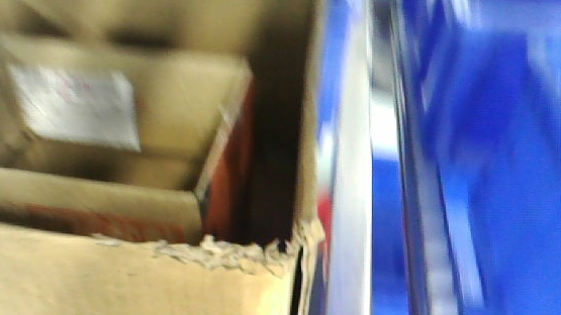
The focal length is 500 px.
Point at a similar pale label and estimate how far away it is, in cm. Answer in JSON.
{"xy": [77, 106], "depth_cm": 43.8}
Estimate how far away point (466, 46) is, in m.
0.459
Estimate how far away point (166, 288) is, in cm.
20.2
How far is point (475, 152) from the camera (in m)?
0.529
